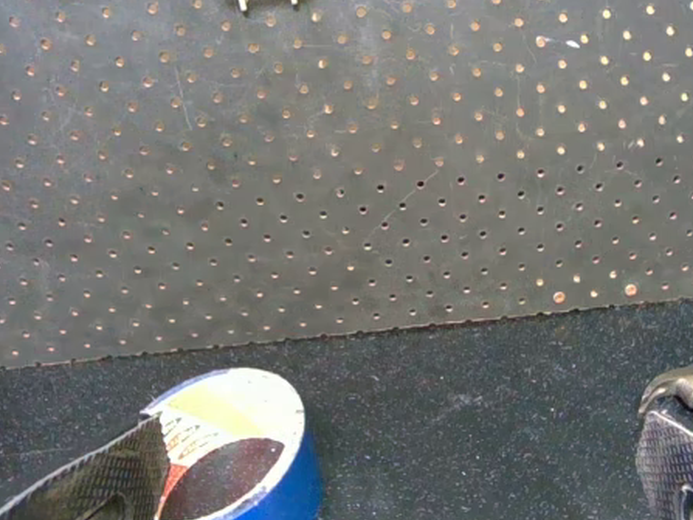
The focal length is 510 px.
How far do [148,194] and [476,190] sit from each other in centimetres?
20.7

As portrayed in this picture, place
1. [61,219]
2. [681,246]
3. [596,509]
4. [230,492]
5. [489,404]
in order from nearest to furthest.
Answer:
[596,509] → [230,492] → [489,404] → [681,246] → [61,219]

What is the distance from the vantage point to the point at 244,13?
29.0 cm

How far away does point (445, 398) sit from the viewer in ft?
0.963

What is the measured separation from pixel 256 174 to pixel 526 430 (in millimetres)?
218

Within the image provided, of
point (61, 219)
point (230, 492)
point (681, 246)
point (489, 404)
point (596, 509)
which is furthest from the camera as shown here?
point (61, 219)

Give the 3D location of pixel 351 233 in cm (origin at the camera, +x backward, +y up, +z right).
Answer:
(-33.3, 1.7, 0.4)

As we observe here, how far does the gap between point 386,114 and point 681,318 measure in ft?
0.772

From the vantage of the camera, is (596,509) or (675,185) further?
(675,185)

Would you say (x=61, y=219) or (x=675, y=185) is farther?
(x=61, y=219)

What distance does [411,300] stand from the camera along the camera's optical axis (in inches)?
13.70

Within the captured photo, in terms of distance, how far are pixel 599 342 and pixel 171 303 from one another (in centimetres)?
28.8

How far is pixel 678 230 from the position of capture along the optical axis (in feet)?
1.019

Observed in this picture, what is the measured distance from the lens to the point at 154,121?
1.044 ft

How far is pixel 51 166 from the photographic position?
33.5 centimetres

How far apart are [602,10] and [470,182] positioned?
120 millimetres

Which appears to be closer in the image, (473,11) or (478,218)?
(473,11)

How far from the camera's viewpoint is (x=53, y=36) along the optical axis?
30.6 centimetres

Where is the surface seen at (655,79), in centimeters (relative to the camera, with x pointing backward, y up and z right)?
(-27.9, 10.6, 18.1)

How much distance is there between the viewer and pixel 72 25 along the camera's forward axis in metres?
0.303

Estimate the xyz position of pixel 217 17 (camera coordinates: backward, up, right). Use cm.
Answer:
(-29.2, 13.4, -7.0)

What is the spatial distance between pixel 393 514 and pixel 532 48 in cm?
25.9

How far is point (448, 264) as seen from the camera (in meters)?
0.335
